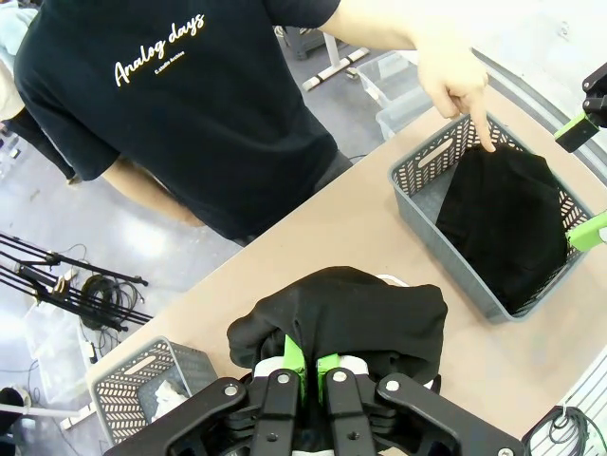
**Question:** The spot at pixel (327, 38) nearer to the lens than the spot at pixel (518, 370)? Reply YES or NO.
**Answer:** NO

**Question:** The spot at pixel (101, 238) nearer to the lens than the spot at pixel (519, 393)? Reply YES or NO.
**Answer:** NO

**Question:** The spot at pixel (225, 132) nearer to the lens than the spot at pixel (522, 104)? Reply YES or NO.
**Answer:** YES

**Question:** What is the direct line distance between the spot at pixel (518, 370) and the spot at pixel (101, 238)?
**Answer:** 240.3 centimeters

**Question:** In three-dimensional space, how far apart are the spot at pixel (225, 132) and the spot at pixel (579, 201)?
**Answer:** 57.8 centimeters

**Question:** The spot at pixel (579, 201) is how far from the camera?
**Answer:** 40.1 centimeters

